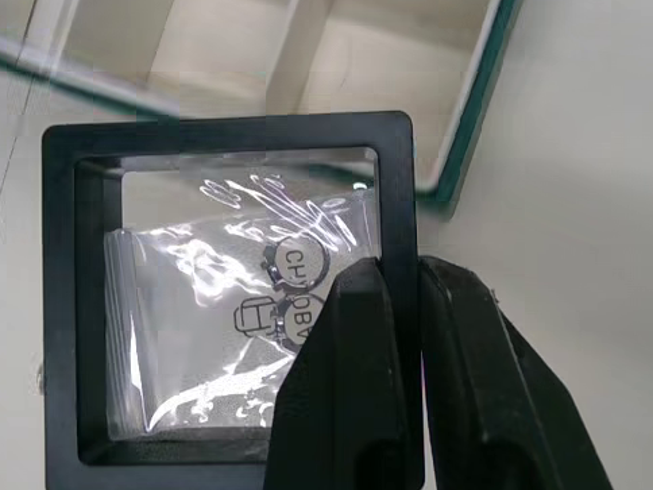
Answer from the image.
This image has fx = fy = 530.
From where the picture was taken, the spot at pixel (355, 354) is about 69 millimeters away.
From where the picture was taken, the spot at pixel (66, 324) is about 106 millimeters away.
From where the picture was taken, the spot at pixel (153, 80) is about 280 millimeters away.
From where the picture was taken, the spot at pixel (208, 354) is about 112 millimeters away.
